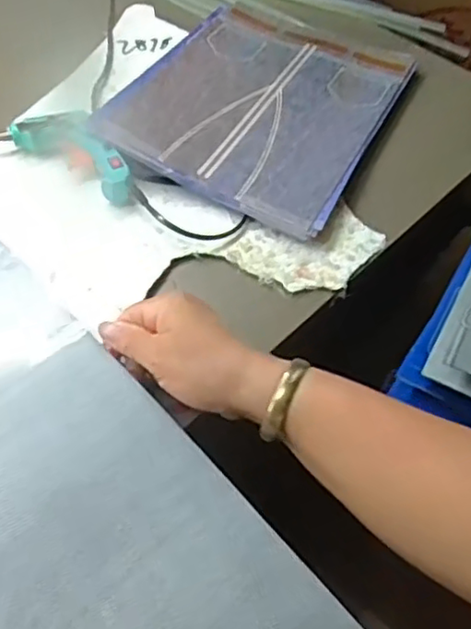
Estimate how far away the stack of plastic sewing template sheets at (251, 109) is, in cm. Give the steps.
Edge pixels: (90, 115), (322, 230)
True size ≈ 24.5 cm
Size in pixels = √((322 − 90)² + (230 − 115)²) = 259 px
Focal length ≈ 650 px
Depth = focal length × true size ÷ size in pixels = 650 × 24.5 ÷ 259 = 61.5 cm
